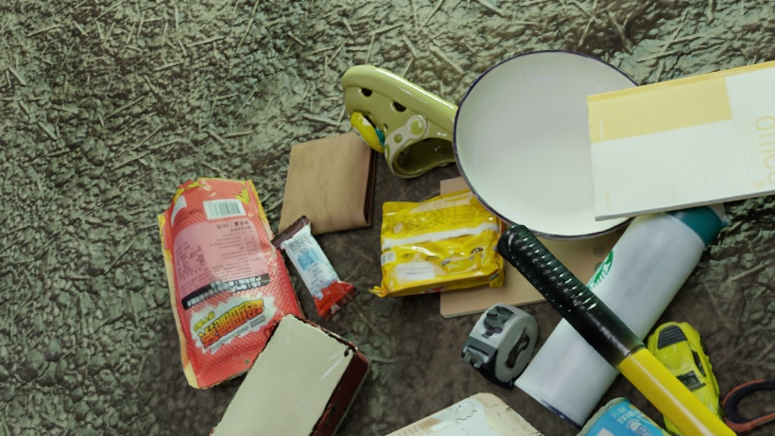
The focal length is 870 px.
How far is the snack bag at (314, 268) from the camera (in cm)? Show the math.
Edge pixels: (287, 227), (341, 308)
Real size across the line of sight ≈ 9.6 cm
Apparent size = √((341 - 287)² + (308 - 227)²) = 97 px
Depth = focal length × real size / apparent size = 870 × 9.6 / 97 = 86.1 cm
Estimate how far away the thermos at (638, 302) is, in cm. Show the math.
Edge pixels: (702, 206), (554, 412)
Real size across the line of sight ≈ 21.0 cm
Apparent size = √((702 - 554)² + (412 - 206)²) = 254 px
Depth = focal length × real size / apparent size = 870 × 21.0 / 254 = 71.9 cm
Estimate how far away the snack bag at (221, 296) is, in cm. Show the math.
Edge pixels: (206, 177), (242, 375)
Real size across the line of sight ≈ 20.2 cm
Apparent size = √((242 - 206)² + (375 - 177)²) = 201 px
Depth = focal length × real size / apparent size = 870 × 20.2 / 201 = 87.4 cm
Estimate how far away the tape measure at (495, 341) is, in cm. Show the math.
Edge pixels: (521, 309), (485, 378)
Real size across the line of sight ≈ 6.7 cm
Apparent size = √((521 - 485)² + (378 - 309)²) = 78 px
Depth = focal length × real size / apparent size = 870 × 6.7 / 78 = 74.7 cm
